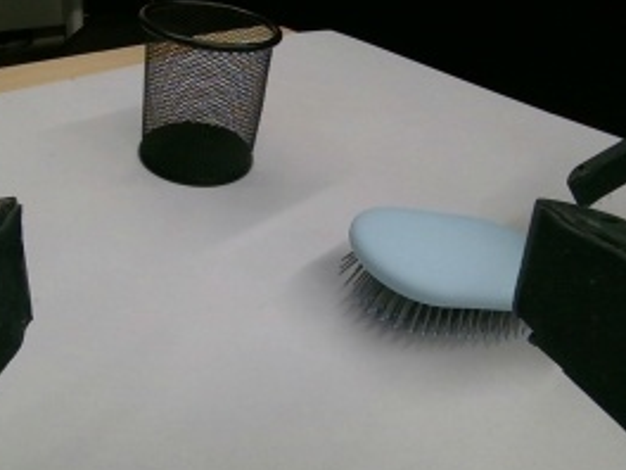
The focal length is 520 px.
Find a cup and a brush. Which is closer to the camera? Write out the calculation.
Cup: at (209, 43), depth: about 28.9 cm
Brush: at (430, 267), depth: about 25.3 cm
Comparison: 25.3 < 28.9
Answer: brush
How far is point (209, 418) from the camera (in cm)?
21.2
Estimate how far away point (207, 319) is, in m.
0.256
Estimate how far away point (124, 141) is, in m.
0.385
